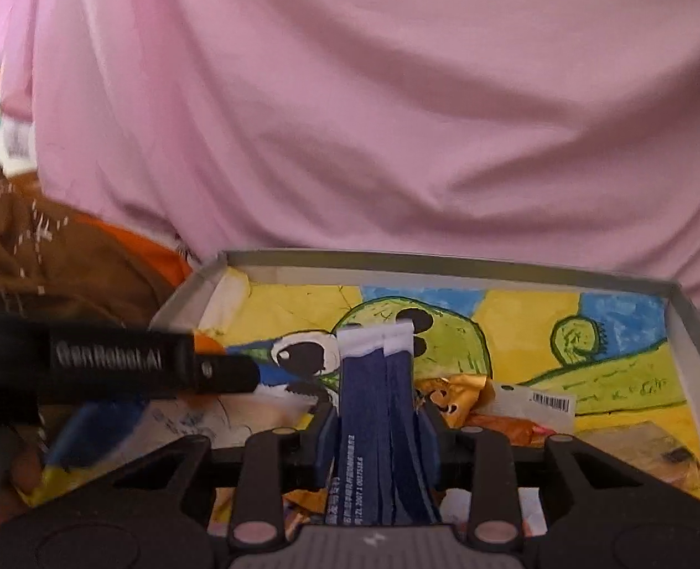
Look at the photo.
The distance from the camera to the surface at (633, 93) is 0.210 m.
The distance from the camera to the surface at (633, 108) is 0.215 m.
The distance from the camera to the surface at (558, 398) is 0.200 m.
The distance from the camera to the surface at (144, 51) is 0.286 m.
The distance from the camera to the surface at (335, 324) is 0.279 m.
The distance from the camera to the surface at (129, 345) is 0.106 m.
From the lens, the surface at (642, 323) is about 0.223 m away.
